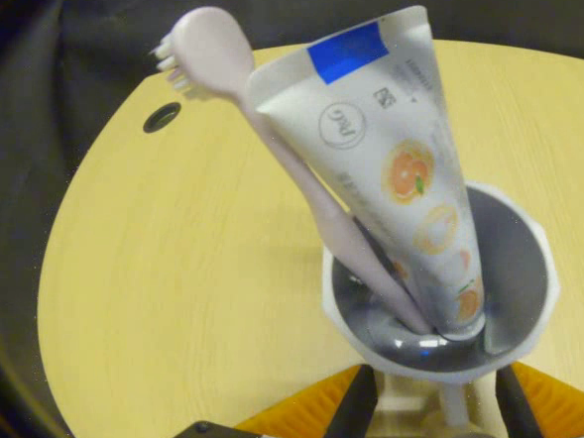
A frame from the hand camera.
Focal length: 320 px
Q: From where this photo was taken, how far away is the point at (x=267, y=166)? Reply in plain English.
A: The depth is 272 millimeters.
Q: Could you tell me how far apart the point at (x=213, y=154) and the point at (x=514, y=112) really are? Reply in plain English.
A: ~293 millimeters
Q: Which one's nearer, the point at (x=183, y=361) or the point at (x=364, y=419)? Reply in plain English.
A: Should be the point at (x=364, y=419).
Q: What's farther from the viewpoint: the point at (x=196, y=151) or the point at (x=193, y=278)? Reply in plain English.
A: The point at (x=196, y=151) is farther.
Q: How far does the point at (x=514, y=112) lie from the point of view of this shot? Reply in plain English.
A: That's 228 millimeters.
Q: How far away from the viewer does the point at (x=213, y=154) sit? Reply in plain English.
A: I'd say 302 millimeters.
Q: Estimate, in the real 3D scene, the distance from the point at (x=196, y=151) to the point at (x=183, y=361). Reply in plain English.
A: Close to 216 millimeters.
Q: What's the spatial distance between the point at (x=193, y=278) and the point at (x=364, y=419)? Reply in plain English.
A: roughly 171 millimeters
